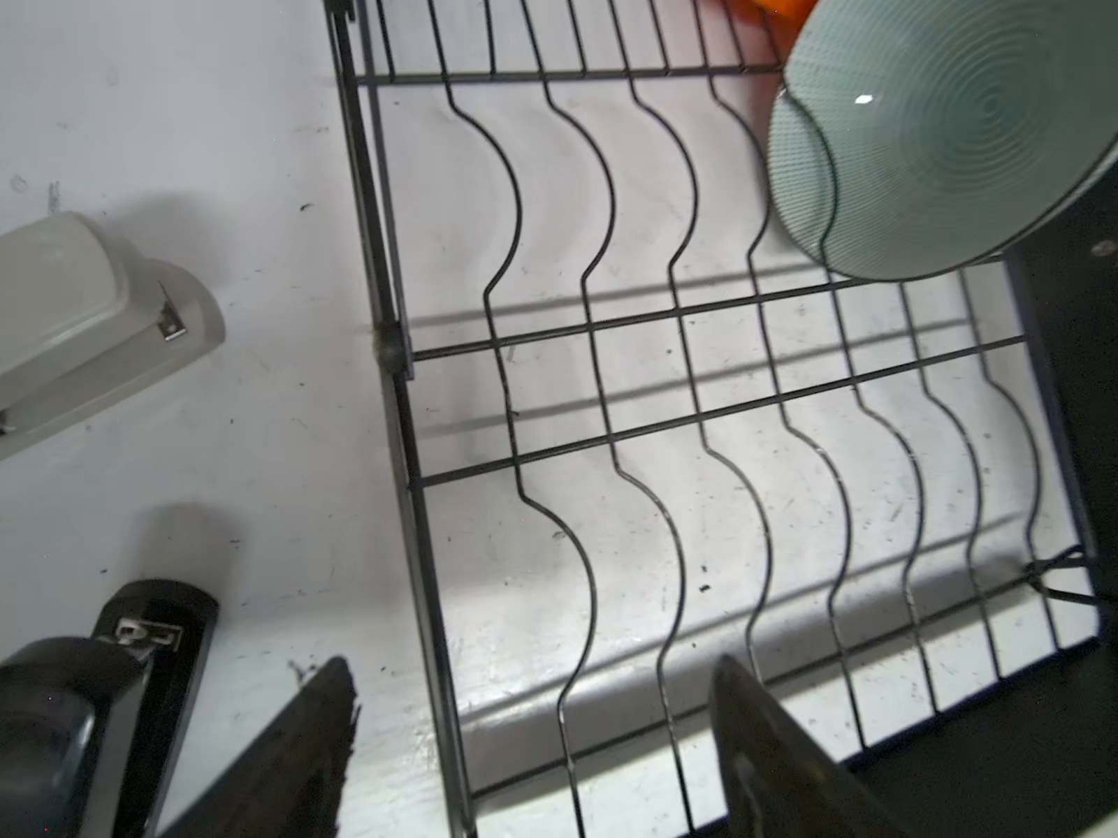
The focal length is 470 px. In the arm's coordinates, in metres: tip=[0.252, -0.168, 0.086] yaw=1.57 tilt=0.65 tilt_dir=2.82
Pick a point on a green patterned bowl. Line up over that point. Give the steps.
Green patterned bowl: pixel (971, 109)
Where the gripper would land: (474, 594)
Error right in the image ~ 0.180 m
Error up in the image ~ 0.166 m
Image right, in the arm's axes = (cos(yaw), sin(yaw)) = (cos(1.57), sin(1.57)) = (0.001, 1.000)
Image up, in the arm's axes = (-sin(yaw), cos(yaw)) = (-1.000, 0.001)
Move = error right * image right + error up * image up = 0.180 * (0.001, 1.000) + 0.166 * (-1.000, 0.001) = (-0.166, 0.180) m
Target = tip + move = (0.252, -0.168) + (-0.166, 0.180) = (0.086, 0.012) m
Length of the move = sqrt((-0.166)**2 + 0.180**2) = 0.245 m
Lined up before the move (within 0.02 m)? 0.245 >= 0.02, so no
